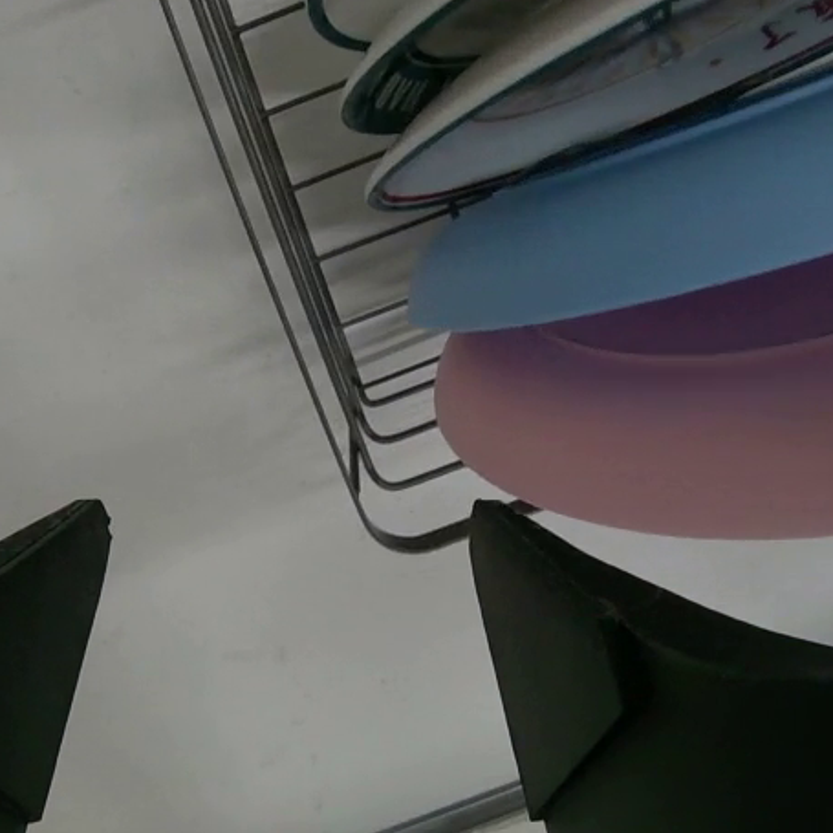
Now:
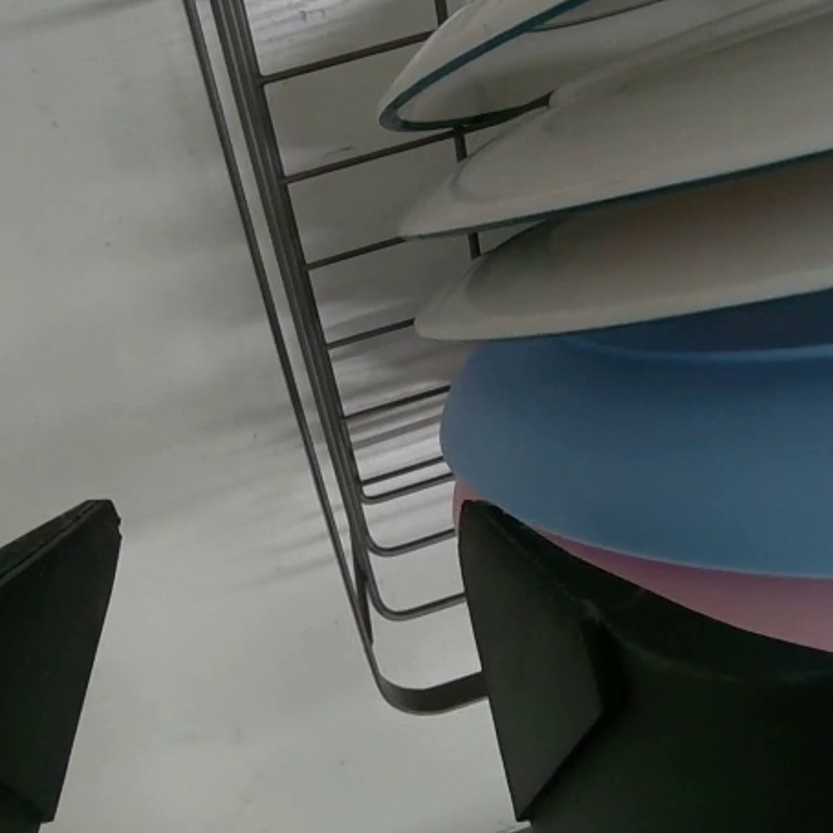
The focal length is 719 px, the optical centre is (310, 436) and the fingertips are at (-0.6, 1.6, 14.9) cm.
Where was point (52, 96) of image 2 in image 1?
[73, 67]
